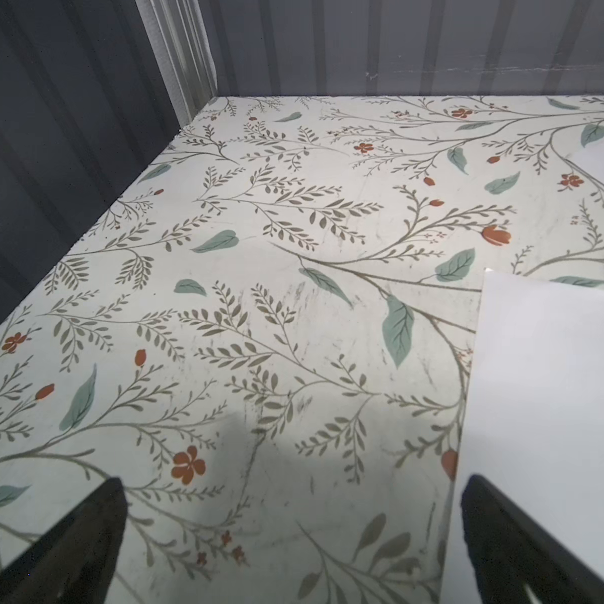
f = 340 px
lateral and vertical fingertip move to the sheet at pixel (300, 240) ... Right by 0.008 m; up by 0.022 m.
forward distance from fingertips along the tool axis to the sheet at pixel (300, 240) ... 0.153 m.
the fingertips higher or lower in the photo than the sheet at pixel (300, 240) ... Lower.
